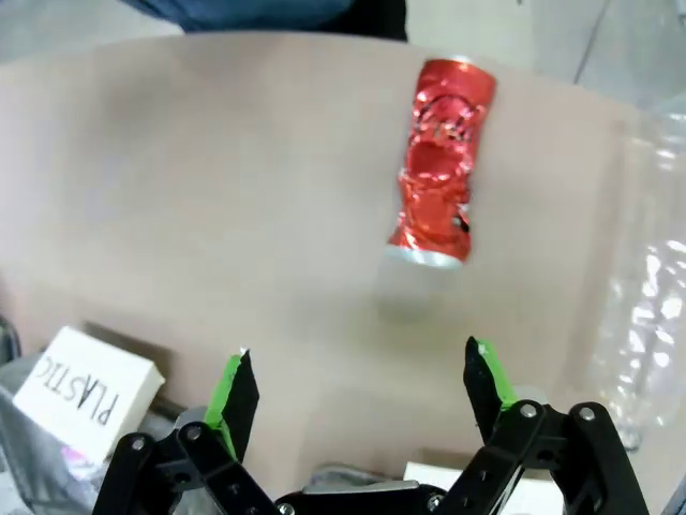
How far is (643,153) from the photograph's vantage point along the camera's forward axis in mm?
226

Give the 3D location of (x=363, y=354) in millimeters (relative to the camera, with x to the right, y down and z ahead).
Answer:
(11, 64, 274)

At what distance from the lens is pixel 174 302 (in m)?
0.304

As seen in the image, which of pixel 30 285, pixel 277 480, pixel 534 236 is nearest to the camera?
pixel 534 236

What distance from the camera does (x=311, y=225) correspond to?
277 millimetres

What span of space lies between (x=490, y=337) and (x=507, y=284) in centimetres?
3.8

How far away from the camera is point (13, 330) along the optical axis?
36.1 centimetres

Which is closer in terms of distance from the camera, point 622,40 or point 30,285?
point 30,285

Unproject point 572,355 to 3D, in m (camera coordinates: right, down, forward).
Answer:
(0.162, 0.065, 0.244)

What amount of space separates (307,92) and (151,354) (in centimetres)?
25.8

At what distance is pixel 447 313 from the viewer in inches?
10.29

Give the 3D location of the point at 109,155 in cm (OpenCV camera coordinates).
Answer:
(-22.6, -10.4, 31.2)

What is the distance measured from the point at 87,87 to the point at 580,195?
0.470 m

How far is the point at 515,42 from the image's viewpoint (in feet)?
3.032

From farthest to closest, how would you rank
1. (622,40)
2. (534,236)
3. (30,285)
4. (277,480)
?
(622,40) → (30,285) → (277,480) → (534,236)

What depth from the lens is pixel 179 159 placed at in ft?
0.972

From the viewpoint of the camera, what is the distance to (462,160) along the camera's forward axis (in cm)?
21.8

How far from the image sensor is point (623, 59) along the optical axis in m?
0.861

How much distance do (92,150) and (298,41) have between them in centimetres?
22.8

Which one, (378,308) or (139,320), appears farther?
(139,320)

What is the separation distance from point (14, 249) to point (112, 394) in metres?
0.285

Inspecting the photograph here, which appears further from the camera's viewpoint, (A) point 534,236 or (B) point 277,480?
(B) point 277,480

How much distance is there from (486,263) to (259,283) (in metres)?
0.164
